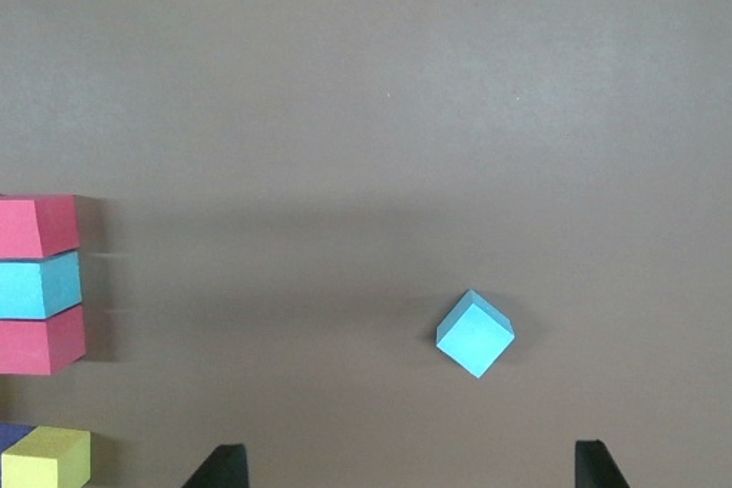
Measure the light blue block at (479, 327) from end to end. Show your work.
True size ~ 6.8 cm
Edges: (454, 359), (495, 309)
Size in pixels = sqrt((495 - 454)**2 + (359 - 309)**2) = 65 px
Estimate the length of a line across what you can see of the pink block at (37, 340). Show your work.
True size ~ 5.8 cm
Edges: (34, 320), (43, 374)
Size in pixels = sqrt((43 - 34)**2 + (374 - 320)**2) = 55 px
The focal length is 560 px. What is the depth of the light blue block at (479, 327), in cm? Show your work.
Distance from the camera = focal length * true size / size in pixels = 560 * 6.8 / 65 = 58.6 cm
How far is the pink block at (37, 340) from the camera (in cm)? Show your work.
Distance from the camera = focal length * true size / size in pixels = 560 * 5.8 / 55 = 59.1 cm
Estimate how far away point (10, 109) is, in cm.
58.6
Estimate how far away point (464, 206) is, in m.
0.61
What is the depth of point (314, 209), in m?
0.61
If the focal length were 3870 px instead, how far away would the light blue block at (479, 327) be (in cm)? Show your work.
Distance from the camera = focal length * true size / size in pixels = 3870 * 6.8 / 65 = 404.9 cm
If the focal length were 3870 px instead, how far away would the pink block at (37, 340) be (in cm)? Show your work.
Distance from the camera = focal length * true size / size in pixels = 3870 * 5.8 / 55 = 408.1 cm
